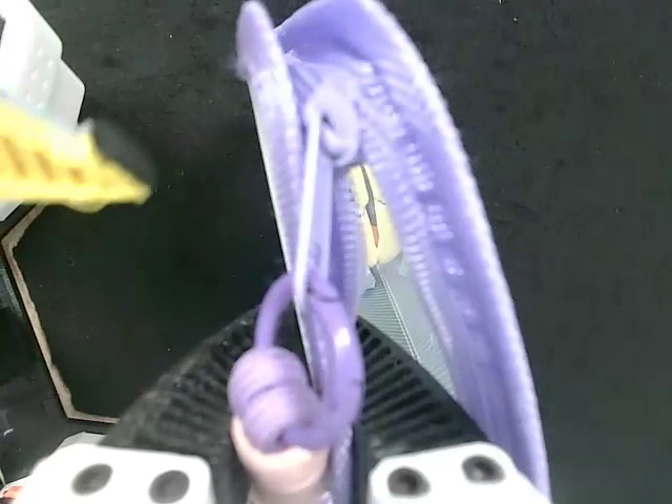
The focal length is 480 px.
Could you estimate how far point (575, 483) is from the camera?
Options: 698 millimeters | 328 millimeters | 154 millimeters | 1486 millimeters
328 millimeters
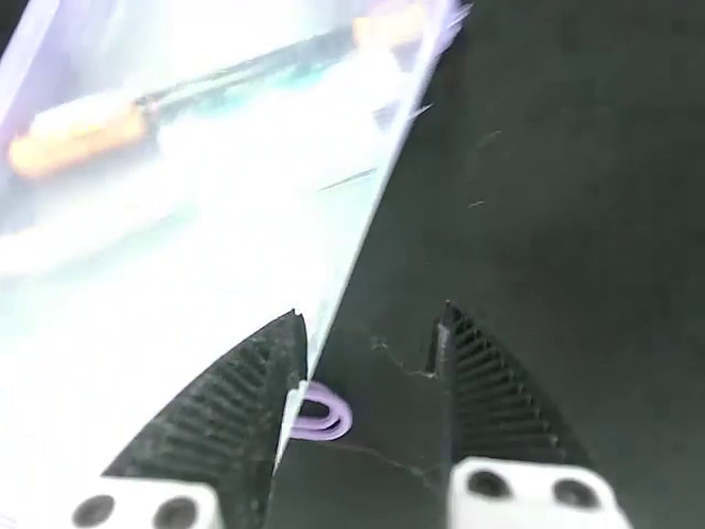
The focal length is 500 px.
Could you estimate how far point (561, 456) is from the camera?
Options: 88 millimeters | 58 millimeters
88 millimeters
